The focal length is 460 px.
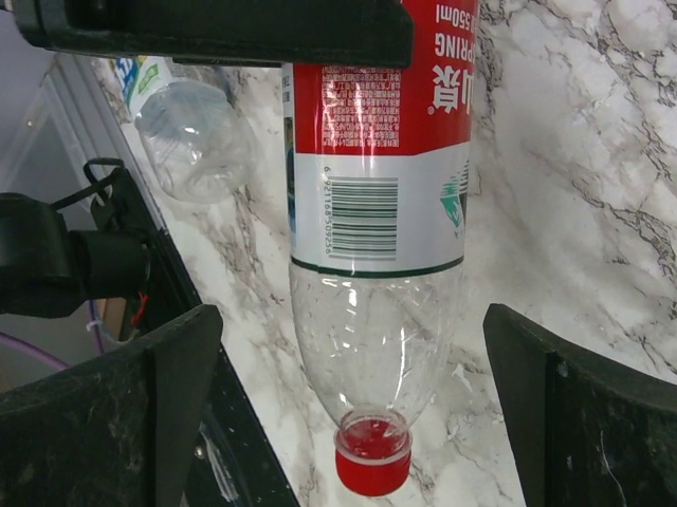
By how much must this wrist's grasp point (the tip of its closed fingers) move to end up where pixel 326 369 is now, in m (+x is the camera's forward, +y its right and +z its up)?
(0.007, -0.008, -0.020)

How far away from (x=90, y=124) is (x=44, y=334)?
266 millimetres

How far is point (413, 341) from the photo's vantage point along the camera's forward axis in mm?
149

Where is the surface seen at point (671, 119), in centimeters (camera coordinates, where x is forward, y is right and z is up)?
(21.1, 16.2, 6.5)

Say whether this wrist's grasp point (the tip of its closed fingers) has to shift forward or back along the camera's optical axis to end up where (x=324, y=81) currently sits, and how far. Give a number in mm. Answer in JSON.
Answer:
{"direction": "back", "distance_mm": 22}

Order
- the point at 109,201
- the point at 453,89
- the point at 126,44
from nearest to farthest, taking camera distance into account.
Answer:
the point at 126,44 → the point at 453,89 → the point at 109,201

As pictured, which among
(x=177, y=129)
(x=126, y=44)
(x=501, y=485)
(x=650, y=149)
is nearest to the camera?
(x=126, y=44)

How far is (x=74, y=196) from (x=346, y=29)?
37.7 centimetres

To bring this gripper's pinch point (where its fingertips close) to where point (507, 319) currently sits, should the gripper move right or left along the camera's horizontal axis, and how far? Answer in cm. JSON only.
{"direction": "right", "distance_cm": 4.3}

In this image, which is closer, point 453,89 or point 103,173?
point 453,89

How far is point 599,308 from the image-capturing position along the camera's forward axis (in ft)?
0.758

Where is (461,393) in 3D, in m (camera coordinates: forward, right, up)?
(0.276, 0.076, -0.086)

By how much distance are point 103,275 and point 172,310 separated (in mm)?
65

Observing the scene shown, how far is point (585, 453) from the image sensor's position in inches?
3.06

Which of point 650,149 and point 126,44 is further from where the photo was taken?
point 650,149

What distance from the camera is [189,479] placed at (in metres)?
0.422

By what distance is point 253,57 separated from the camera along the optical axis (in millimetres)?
111

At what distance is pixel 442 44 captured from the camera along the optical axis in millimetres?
127

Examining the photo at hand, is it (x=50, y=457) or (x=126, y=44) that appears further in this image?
(x=126, y=44)

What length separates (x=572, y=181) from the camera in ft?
0.779

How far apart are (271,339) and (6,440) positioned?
304 mm

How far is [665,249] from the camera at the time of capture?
0.213 metres

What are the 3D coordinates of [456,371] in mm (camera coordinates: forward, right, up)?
(278, 73, -73)

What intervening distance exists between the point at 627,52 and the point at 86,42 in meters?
0.241

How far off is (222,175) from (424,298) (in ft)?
0.840

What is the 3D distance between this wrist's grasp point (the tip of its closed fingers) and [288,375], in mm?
225

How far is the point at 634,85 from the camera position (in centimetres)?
22.0
